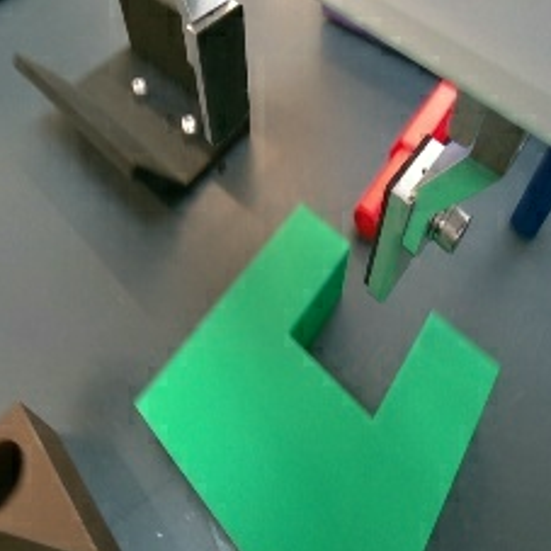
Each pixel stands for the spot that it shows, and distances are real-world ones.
Straight-line distance, the spot at pixel column 447, row 285 to the spot at pixel column 258, row 285: 0.104 m.
The spot at pixel column 345, row 280 sits 0.200 m from the camera.
The spot at pixel column 418, row 341 is at a depth of 0.152 m.
Weighing the spot at pixel column 311, row 273 against the spot at pixel column 447, row 285 for camera distance, the nearer is the spot at pixel column 311, row 273.
